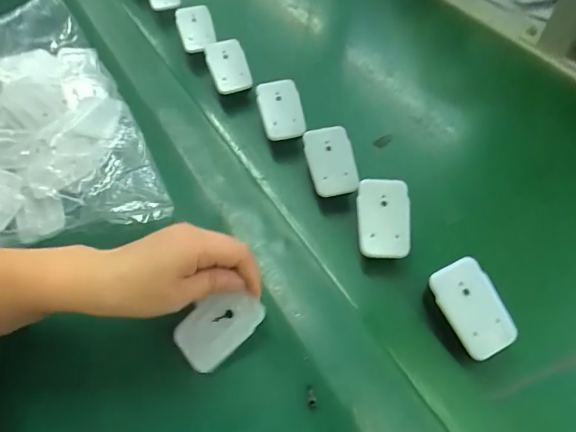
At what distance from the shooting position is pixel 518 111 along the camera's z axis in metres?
0.536

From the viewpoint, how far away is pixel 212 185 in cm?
42.0

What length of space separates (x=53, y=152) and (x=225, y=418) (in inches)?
11.66

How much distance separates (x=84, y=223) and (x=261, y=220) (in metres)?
0.154

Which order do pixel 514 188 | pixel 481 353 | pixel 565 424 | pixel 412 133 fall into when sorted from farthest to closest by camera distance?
pixel 514 188
pixel 412 133
pixel 565 424
pixel 481 353

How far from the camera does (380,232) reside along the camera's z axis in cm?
34.7

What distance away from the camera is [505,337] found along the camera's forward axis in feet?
0.986

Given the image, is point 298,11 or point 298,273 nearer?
point 298,273

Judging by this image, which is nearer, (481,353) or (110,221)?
(481,353)

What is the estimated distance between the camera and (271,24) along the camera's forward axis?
1.865ft

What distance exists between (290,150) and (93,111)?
0.674 ft

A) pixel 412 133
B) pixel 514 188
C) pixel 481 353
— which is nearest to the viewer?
pixel 481 353

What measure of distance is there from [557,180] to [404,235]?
0.267m

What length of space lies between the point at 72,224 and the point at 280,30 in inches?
16.77

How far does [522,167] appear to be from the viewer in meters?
0.494

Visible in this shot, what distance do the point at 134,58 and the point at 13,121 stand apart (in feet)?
0.584

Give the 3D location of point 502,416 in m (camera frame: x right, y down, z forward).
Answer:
(0.182, 0.171, 0.351)

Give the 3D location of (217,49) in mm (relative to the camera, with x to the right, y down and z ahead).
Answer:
(-76, -180, 446)

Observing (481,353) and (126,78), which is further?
(126,78)

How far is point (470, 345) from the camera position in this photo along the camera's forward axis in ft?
0.988

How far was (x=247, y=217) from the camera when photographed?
1.275 ft

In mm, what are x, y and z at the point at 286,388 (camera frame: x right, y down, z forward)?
(-1, 143, 342)

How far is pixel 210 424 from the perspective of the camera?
1.116 feet
